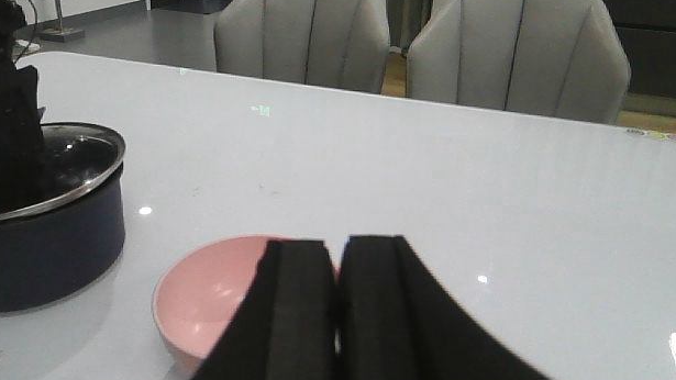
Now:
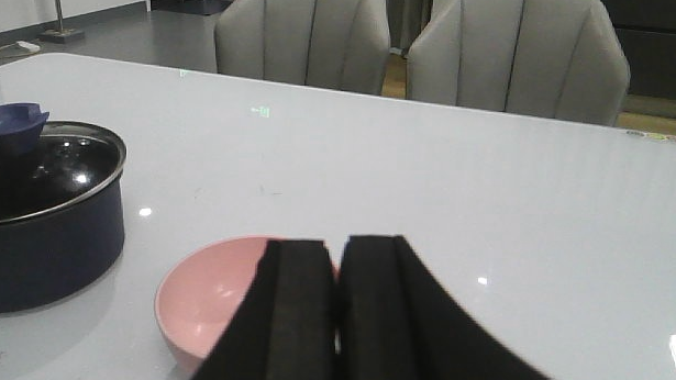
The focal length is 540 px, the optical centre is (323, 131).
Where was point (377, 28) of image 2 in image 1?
[377, 26]
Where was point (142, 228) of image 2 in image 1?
[142, 228]
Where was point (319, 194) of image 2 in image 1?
[318, 193]
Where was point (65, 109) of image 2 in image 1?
[65, 108]
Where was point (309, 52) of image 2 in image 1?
[309, 50]
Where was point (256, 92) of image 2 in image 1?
[256, 91]
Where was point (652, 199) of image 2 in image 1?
[652, 197]
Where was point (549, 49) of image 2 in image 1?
[549, 48]
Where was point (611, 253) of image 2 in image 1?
[612, 251]
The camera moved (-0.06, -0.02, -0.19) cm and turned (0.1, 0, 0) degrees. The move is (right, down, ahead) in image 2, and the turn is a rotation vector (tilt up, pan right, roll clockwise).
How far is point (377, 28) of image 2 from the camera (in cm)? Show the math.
Same point in image 1: (377, 26)
Lens distortion: small
Corrected for the turn = (377, 26) rotated by (-0.1, 0, 0) degrees = (377, 27)
Parallax in y = 27 - 28 = -1 px, too small to triangulate
Depth ≈ 134.8 cm
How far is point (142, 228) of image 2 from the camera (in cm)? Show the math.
Same point in image 1: (142, 228)
Lens distortion: small
Corrected for the turn = (142, 228) rotated by (-0.1, 0, 0) degrees = (142, 229)
Parallax in y = 229 - 228 = 1 px, too small to triangulate
Depth ≈ 55.5 cm
